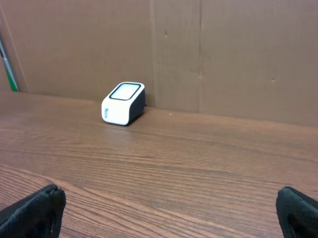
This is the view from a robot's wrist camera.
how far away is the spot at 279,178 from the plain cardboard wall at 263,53 0.309 metres
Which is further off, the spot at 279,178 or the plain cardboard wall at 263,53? the plain cardboard wall at 263,53
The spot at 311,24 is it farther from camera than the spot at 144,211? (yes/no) yes
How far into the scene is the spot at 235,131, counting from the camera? 0.531 metres
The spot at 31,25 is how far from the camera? 0.811 metres
